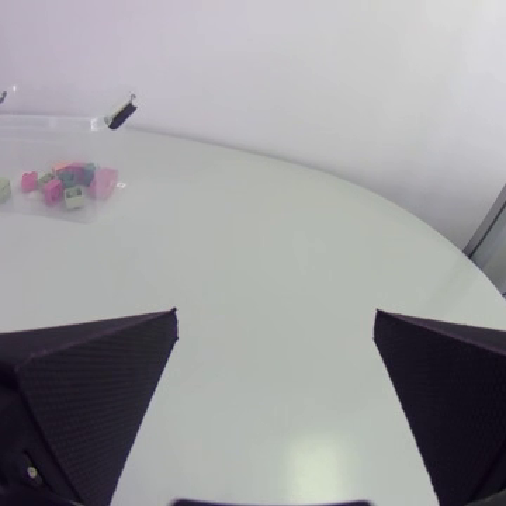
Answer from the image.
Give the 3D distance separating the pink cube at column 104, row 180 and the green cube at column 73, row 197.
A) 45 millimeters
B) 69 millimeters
B) 69 millimeters
